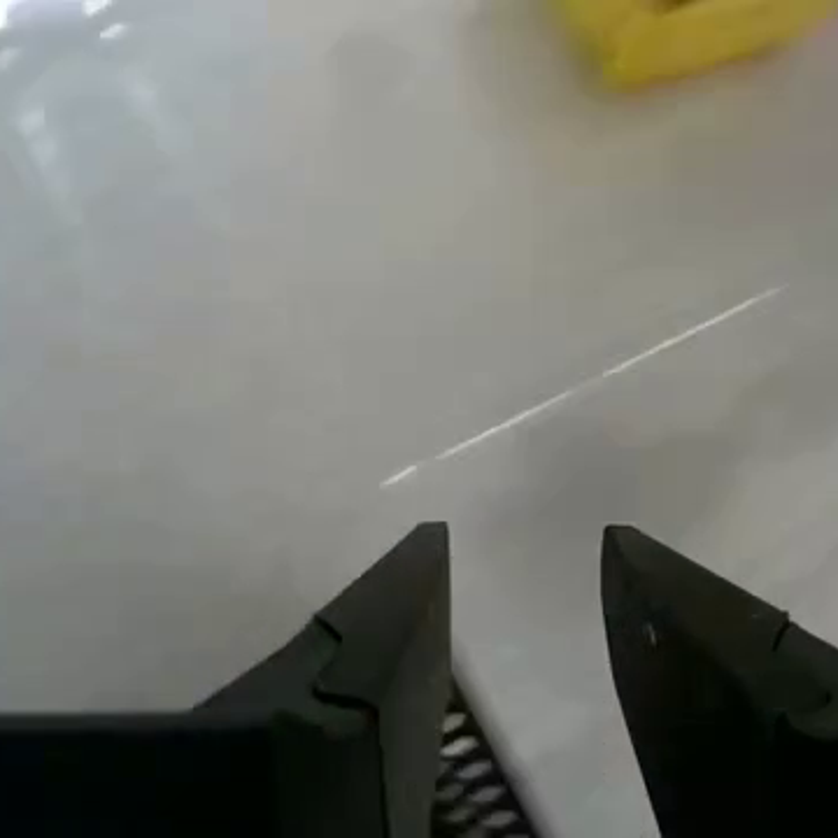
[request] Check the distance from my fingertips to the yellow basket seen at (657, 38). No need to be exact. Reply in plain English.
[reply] Looks like 281 mm.
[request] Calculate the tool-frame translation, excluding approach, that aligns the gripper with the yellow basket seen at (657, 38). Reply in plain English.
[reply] Go 71 mm right and 101 mm up.
